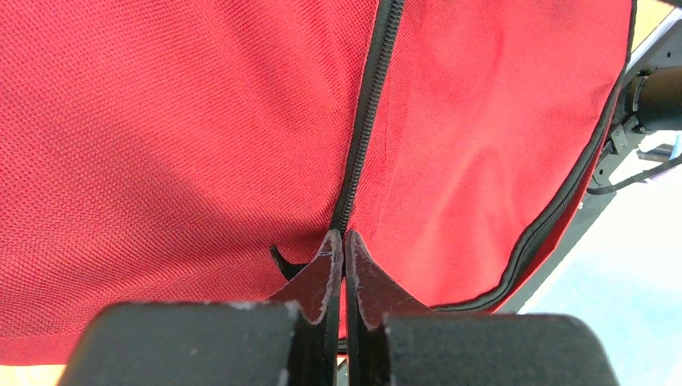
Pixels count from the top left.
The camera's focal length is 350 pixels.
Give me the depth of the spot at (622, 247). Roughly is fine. The spot at (622, 247) sits about 0.41 m away.
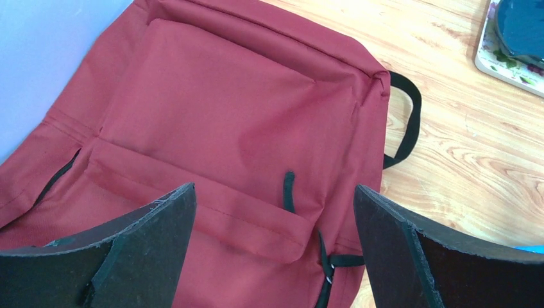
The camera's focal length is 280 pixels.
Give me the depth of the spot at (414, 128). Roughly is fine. The spot at (414, 128) sits about 0.34 m away.
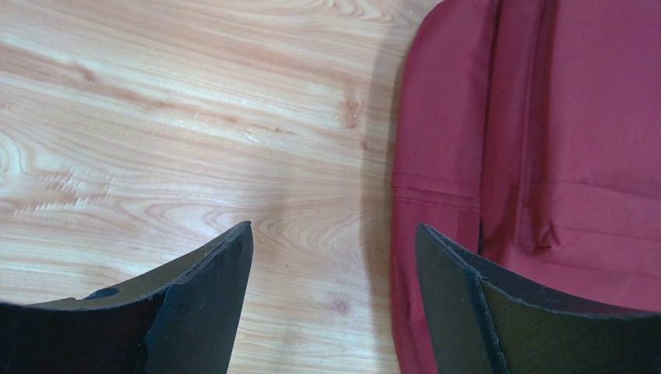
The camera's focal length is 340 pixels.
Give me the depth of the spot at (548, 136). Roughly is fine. The spot at (548, 136) sits about 0.20 m away.
